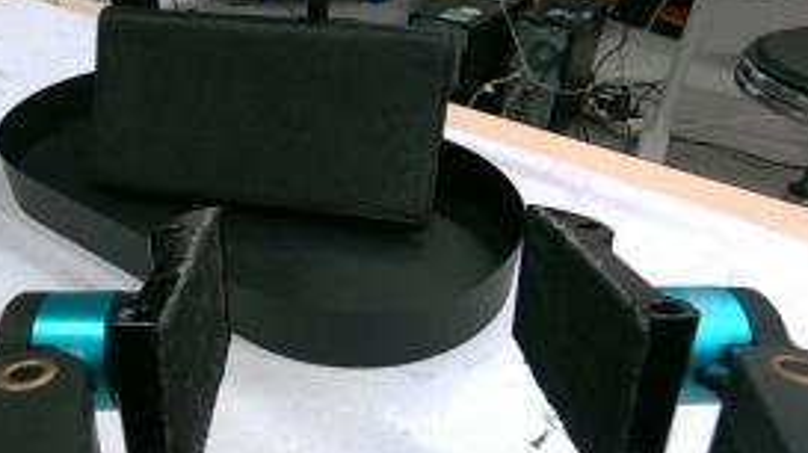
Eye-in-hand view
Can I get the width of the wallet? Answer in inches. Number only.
4
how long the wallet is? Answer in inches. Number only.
7
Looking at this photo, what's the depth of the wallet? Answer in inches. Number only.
13
